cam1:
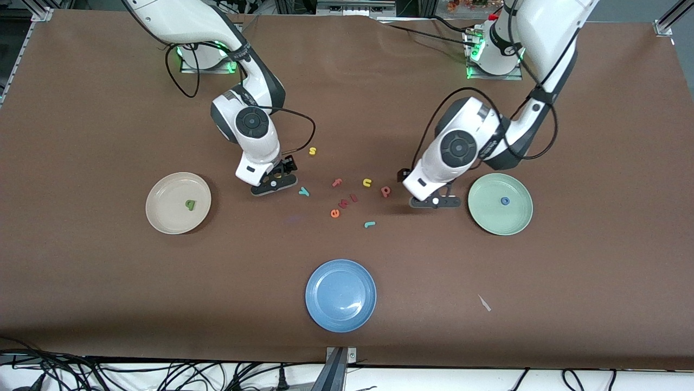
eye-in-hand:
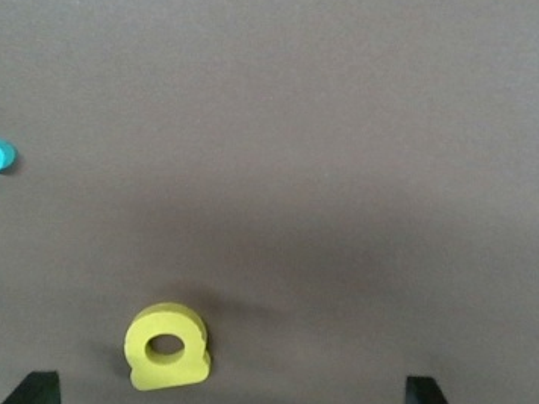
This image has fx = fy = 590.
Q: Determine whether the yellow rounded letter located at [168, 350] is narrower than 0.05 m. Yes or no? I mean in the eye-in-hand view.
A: Yes.
